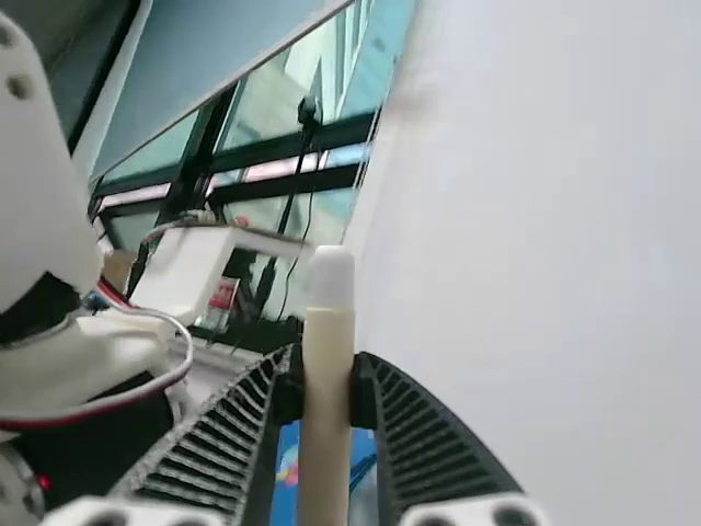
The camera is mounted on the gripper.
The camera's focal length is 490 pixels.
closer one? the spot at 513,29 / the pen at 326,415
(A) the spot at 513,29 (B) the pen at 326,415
B
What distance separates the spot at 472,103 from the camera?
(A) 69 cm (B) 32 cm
A
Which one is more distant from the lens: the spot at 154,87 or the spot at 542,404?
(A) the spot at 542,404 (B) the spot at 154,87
B
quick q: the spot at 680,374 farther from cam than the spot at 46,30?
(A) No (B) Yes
A
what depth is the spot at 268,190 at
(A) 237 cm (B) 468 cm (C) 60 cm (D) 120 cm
D
